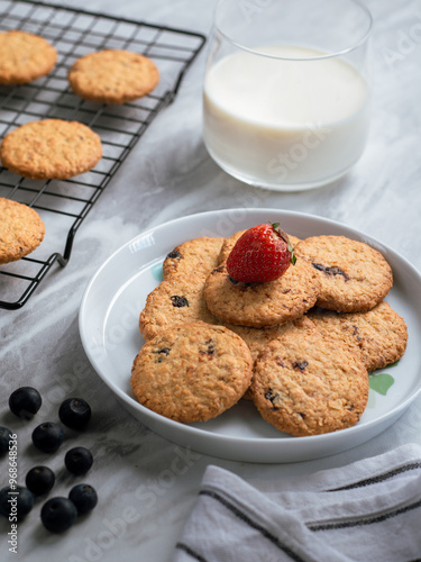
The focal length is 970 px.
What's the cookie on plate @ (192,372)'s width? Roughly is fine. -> The breadth of the cookie on plate @ (192,372) is about 6 centimetres.
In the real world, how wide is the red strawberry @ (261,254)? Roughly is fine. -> The red strawberry @ (261,254) measures 3 centimetres across.
